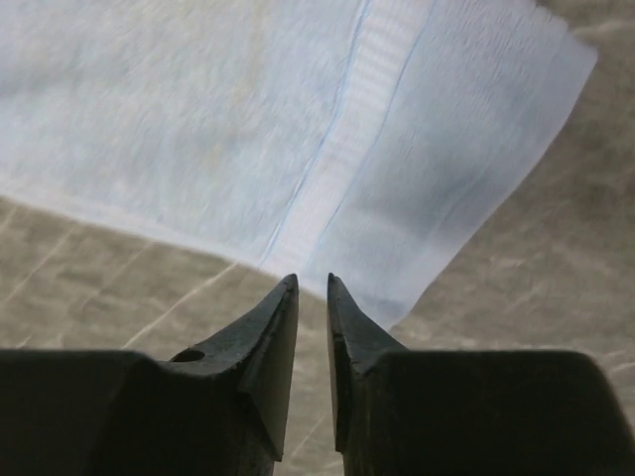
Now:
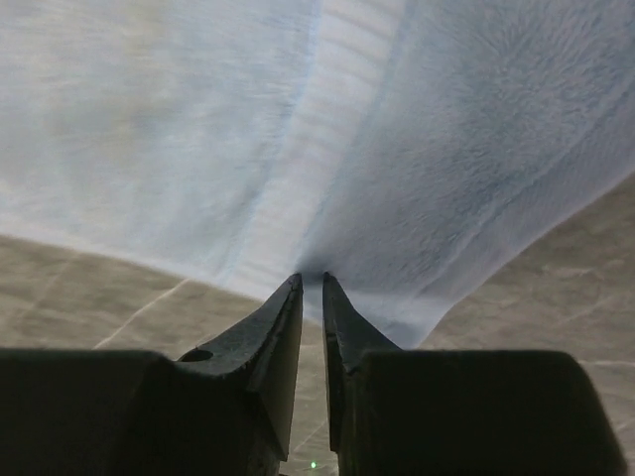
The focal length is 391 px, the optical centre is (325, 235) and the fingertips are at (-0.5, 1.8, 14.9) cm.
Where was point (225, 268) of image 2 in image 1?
[265, 253]
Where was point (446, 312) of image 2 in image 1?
[422, 295]
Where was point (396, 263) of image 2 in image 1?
[389, 252]
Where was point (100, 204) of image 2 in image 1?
[185, 200]
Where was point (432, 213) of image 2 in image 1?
[414, 213]
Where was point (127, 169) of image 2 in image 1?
[212, 175]
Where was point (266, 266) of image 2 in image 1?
[294, 252]
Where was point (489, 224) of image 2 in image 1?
[448, 218]
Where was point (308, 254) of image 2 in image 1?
[325, 243]
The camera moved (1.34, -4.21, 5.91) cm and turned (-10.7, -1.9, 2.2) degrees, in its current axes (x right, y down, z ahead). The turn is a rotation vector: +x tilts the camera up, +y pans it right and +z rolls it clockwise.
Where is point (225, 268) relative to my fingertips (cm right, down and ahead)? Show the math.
Same point in image 1: (265, 253)
Lens distortion: small
Without the rotation = (265, 253) rotated by (10.7, 1.9, -2.2) degrees = (277, 182)
Parallax in y = 182 - 268 = -86 px
Pixels from centre = 182 - 235 = -53 px
Depth = (focal length * move down - pixels from centre * move ahead) / parallax = (391 * (-4.21) - (-53) * 5.91) / (-86) = (-1646.11 - (-313.23)) / (-86) = -1332.88 / (-86) = 15.5 cm
Right of the camera = (x - centre x) * depth / focal length = (225 - 325) * 15.5 / 391 = -4.0 cm
Down from the camera = (y - centre y) * depth / focal length = (268 - 235) * 15.5 / 391 = 1.3 cm
From the fingertips = (right, down, depth) - fingertips = (-4.0, 1.3, 15.5) - (-0.5, 1.8, 14.9) = (-3.5, -0.5, 0.6) cm
Between the fingers? maybe
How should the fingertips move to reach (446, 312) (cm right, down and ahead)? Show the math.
Same point in image 1: (422, 295)
Lens distortion: small
Without the rotation = (422, 295) rotated by (10.7, 1.9, -2.2) degrees = (436, 218)
Parallax in y = 218 - 312 = -94 px
Pixels from centre = 218 - 235 = -17 px
Depth = (focal length * move down - pixels from centre * move ahead) / parallax = (391 * (-4.21) - (-17) * 5.91) / (-94) = (-1646.11 - (-100.47)) / (-94) = -1545.64 / (-94) = 16.4 cm
Right of the camera = (x - centre x) * depth / focal length = (446 - 325) * 16.4 / 391 = 5.1 cm
Down from the camera = (y - centre y) * depth / focal length = (312 - 235) * 16.4 / 391 = 3.2 cm
From the fingertips = (right, down, depth) - fingertips = (5.1, 3.2, 16.4) - (-0.5, 1.8, 14.9) = (5.6, 1.4, 1.5) cm
Between the fingers? no
